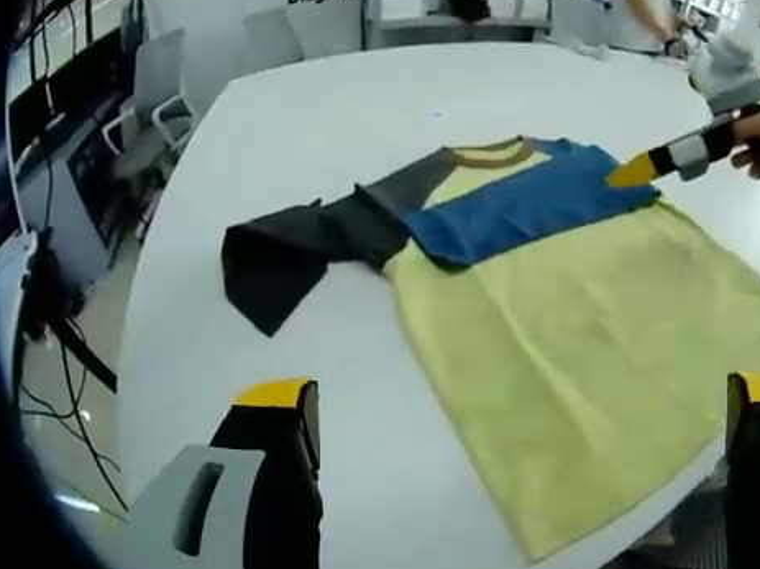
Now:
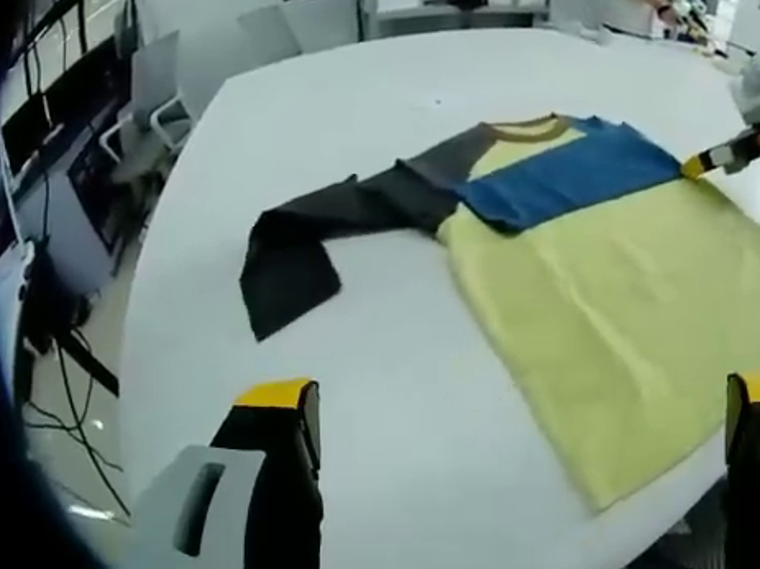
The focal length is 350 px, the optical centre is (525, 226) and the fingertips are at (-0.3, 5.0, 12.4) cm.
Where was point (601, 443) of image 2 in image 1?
[541, 494]
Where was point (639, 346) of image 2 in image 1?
[587, 391]
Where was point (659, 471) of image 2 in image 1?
[600, 522]
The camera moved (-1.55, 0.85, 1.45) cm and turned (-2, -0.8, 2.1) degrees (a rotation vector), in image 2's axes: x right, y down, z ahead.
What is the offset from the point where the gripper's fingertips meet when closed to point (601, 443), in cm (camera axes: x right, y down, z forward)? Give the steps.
Match in image 1: (541, 494)
Lens distortion: too large to triangulate
Depth by eye ≈ 18.6 cm
Right of the camera ≈ 4.8 cm
Down from the camera ≈ 13.8 cm
From the fingertips = (right, down, depth) - fingertips = (4.8, 13.8, 18.6) - (-0.3, 5.0, 12.4) = (5.1, 8.8, 6.2) cm
Between the fingers? no
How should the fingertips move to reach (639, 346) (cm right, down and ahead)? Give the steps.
Match in image 1: (587, 391)
Lens distortion: too large to triangulate
Depth by eye ≈ 24.3 cm
Right of the camera ≈ 8.6 cm
Down from the camera ≈ 9.1 cm
From the fingertips = (right, down, depth) - fingertips = (8.6, 9.1, 24.3) - (-0.3, 5.0, 12.4) = (8.9, 4.1, 11.9) cm
Between the fingers? no
